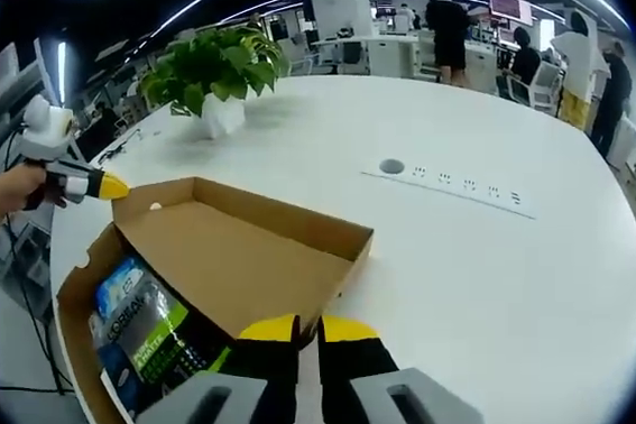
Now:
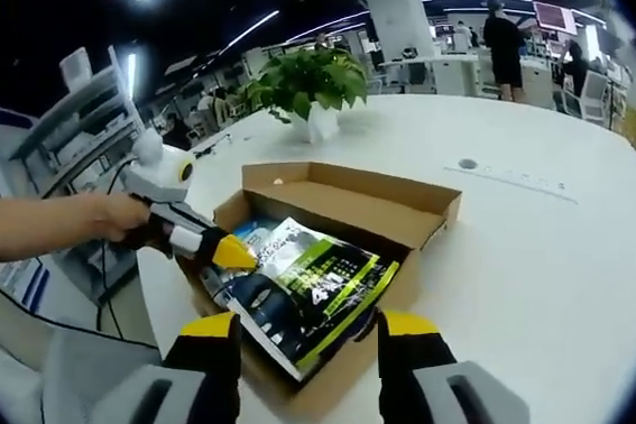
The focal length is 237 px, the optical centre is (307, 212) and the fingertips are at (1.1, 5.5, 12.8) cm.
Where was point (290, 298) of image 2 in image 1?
[144, 386]
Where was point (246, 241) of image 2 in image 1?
[121, 286]
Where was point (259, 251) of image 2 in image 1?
[122, 311]
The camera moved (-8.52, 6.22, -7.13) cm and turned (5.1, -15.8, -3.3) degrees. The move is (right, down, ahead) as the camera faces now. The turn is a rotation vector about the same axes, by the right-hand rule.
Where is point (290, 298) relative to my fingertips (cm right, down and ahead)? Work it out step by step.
In image 1: (144, 386)
Lens distortion: too large to triangulate
Estimated depth ≈ 20.2 cm
Right of the camera ≈ -1.5 cm
Down from the camera ≈ 7.7 cm
From the fingertips = (right, down, depth) − fingertips = (-1.5, 7.7, 20.2) − (1.1, 5.5, 12.8) = (-2.6, 2.2, 7.4) cm
Would closing now pinch that exact spot? no
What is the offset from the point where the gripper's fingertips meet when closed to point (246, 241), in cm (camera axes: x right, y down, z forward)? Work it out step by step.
In image 1: (121, 286)
Lens distortion: too large to triangulate
Estimated depth ≈ 35.2 cm
Right of the camera ≈ -9.4 cm
Down from the camera ≈ 4.5 cm
From the fingertips = (right, down, depth) − fingertips = (-9.4, 4.5, 35.2) − (1.1, 5.5, 12.8) = (-10.5, -1.0, 22.4) cm
Would closing now pinch that exact spot? no
